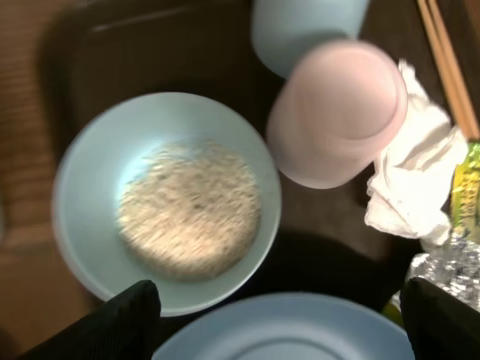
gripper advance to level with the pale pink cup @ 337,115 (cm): 7.5
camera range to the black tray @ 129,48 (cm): 22.9
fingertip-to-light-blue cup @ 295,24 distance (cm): 14.3
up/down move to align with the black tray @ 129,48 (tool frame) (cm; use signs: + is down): -5.6
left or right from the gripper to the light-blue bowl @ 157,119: left
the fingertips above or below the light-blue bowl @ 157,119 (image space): below
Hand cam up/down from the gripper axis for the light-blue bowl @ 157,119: up
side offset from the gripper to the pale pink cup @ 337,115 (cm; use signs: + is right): 2.6
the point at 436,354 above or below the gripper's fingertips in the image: below
